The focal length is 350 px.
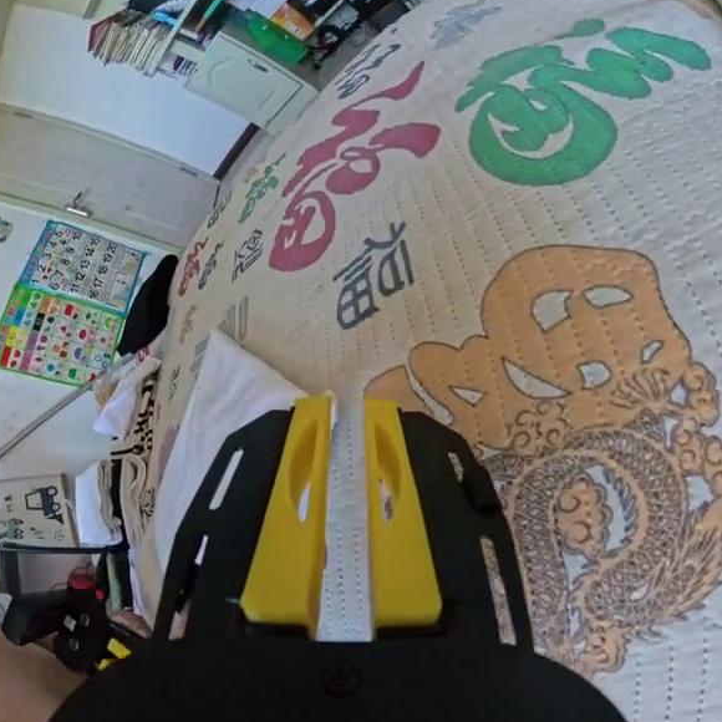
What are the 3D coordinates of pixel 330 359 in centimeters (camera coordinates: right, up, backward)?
(-2.1, 0.2, -24.0)

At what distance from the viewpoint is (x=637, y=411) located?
0.351ft

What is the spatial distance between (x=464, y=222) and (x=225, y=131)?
281.2cm

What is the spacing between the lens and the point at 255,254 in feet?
1.28

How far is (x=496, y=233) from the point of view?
0.571 feet

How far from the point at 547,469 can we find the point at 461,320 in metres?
0.09

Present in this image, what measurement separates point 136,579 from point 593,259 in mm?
838

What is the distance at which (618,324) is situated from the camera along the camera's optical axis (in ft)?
0.40

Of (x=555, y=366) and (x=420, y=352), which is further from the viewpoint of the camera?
(x=420, y=352)

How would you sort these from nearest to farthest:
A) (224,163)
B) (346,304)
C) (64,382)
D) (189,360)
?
(346,304), (189,360), (64,382), (224,163)

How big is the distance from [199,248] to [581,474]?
2.270 ft

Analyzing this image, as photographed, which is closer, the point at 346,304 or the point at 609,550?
the point at 609,550

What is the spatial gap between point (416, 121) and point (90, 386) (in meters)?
1.94

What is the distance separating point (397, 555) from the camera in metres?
0.06

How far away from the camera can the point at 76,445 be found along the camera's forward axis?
4.437ft

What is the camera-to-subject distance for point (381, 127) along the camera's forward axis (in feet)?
0.92

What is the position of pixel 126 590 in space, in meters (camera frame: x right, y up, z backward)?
(-0.776, -0.729, -0.819)

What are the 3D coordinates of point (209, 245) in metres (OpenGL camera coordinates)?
(-0.262, 0.208, -0.568)

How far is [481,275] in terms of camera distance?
175 mm

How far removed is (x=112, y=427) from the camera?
601mm

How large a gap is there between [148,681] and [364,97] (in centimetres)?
44.6

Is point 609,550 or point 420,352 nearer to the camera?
point 609,550

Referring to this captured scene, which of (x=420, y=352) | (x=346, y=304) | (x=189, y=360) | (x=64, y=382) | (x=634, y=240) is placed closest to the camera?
(x=634, y=240)
